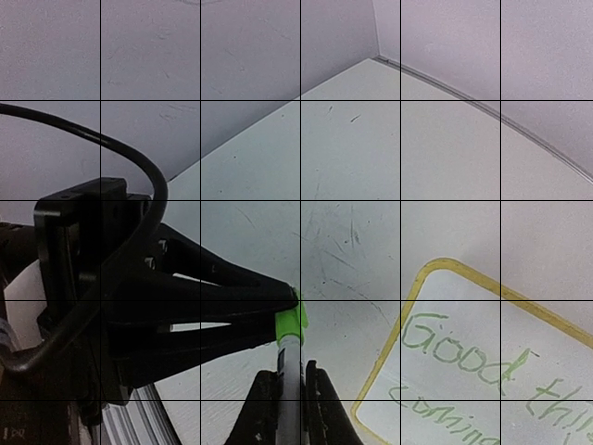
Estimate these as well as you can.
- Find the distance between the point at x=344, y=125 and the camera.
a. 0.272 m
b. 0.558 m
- b.
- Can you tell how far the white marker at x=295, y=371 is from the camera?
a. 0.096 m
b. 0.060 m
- a.
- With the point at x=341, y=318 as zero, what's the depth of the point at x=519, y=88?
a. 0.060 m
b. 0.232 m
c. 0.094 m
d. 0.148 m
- a.
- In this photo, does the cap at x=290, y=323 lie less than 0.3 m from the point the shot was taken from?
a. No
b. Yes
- b.
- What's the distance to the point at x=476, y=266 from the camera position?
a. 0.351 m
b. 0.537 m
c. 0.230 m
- a.
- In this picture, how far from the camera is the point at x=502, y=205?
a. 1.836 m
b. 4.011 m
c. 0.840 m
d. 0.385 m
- d.
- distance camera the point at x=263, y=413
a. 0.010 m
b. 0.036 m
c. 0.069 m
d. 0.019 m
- c.
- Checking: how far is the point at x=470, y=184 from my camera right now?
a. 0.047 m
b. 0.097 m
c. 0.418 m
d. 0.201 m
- c.
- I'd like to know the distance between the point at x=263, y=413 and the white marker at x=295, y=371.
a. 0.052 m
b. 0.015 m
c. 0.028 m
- c.
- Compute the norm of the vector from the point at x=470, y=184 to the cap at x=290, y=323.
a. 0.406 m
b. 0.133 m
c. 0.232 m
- a.
